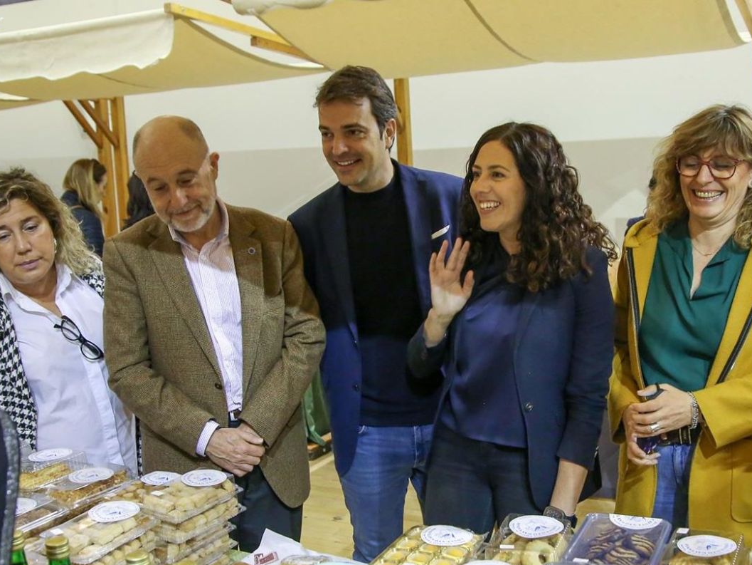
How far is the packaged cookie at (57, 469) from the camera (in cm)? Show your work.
Endpoints: (19, 486), (84, 453)
Real size ≈ 16.7 cm
Apparent size = sqrt((84 - 19)^2 + (486 - 453)^2) = 73 px
Focal length ≈ 810 px
Depth = focal length * real size / apparent size = 810 * 16.7 / 73 = 185.3 cm
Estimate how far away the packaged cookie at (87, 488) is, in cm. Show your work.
Endpoints: (58, 504), (123, 467)
Real size ≈ 15.9 cm
Apparent size = sqrt((123 - 58)^2 + (504 - 467)^2) = 75 px
Depth = focal length * real size / apparent size = 810 * 15.9 / 75 = 171.7 cm
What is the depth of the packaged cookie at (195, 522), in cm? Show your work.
Endpoints: (158, 536), (242, 508)
Real size ≈ 17.8 cm
Apparent size = sqrt((242 - 158)^2 + (536 - 508)^2) = 89 px
Depth = focal length * real size / apparent size = 810 * 17.8 / 89 = 162.0 cm
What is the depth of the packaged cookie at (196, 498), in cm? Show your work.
Endpoints: (150, 513), (227, 476)
Real size ≈ 17.4 cm
Apparent size = sqrt((227 - 150)^2 + (513 - 476)^2) = 85 px
Depth = focal length * real size / apparent size = 810 * 17.4 / 85 = 165.8 cm
